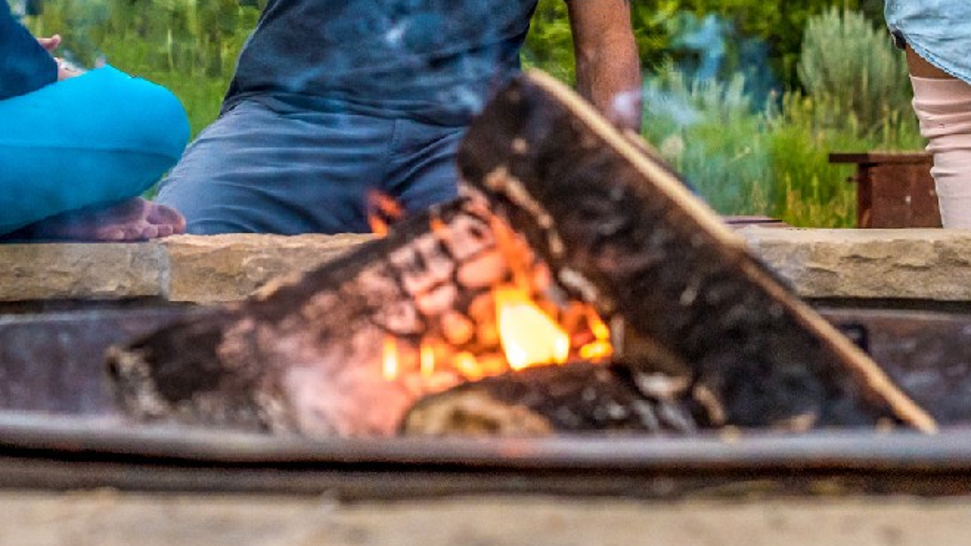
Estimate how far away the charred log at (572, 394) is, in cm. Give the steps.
Edge pixels: (403, 421), (704, 412)
Real span ≈ 31.4 cm
Span in pixels = √((704 − 403)² + (421 − 412)²) = 301 px
Focal length ≈ 1980 px
Depth = focal length × real span / span in pixels = 1980 × 31.4 / 301 = 206.6 cm
